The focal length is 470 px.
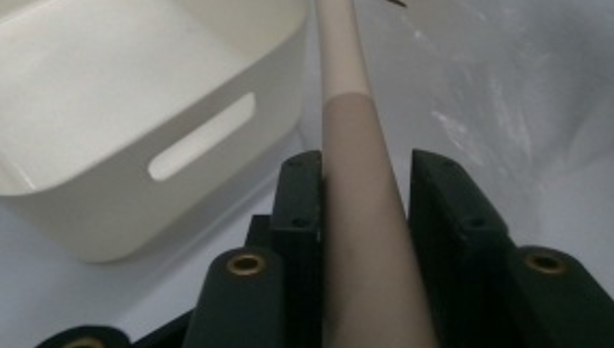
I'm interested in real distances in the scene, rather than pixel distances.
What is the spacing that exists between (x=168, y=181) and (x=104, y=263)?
7.2cm

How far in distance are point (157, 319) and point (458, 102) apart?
252mm

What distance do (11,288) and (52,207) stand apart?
0.10 meters

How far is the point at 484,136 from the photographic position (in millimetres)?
326

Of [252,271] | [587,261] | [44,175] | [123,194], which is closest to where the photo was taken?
[252,271]

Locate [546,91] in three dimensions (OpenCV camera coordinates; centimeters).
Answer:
(18.4, -6.3, 35.0)

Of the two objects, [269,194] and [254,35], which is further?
[254,35]

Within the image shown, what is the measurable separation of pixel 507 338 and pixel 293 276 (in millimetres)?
33

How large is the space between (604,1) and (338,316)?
0.47 m

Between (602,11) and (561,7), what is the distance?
35 millimetres

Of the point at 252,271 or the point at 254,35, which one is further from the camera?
the point at 254,35

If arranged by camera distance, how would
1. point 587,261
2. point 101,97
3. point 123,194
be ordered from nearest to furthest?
point 123,194 → point 587,261 → point 101,97

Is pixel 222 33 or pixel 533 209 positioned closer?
pixel 533 209

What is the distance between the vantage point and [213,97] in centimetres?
23.1

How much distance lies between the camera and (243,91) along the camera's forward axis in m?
0.25

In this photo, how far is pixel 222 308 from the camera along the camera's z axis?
0.200 feet

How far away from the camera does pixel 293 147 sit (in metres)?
0.32

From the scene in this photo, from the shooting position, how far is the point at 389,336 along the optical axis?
0.07 metres

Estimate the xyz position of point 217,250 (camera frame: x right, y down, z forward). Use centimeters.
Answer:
(-5.3, 4.6, 28.2)

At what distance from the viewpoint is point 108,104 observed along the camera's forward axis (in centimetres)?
34.4

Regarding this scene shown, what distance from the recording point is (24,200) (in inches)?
7.82

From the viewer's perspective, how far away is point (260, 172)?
31.2 cm

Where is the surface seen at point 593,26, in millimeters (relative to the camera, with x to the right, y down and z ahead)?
(248, -127, 391)
